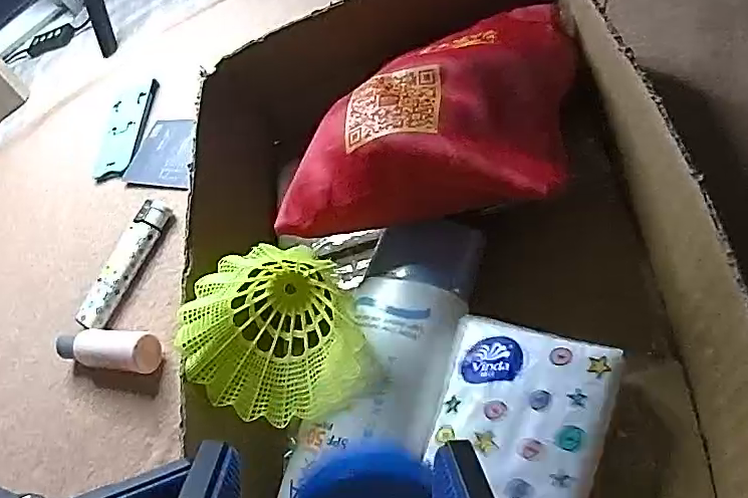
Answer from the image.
The real-world width of the yellow shuttlecock is close to 6.7 centimetres.
Of the pair the open cardboard box and the white sunscreen bottle, the one farther out is the white sunscreen bottle.
The estimated depth of the yellow shuttlecock from the camera is 22.3 centimetres.
From the lighter located at (125, 275) to the open cardboard box located at (681, 205) it is 29.0 centimetres.
Of the red pouch and the lighter, the more remote from the camera is the lighter.
The tissue pack is at a depth of 18.1 centimetres.
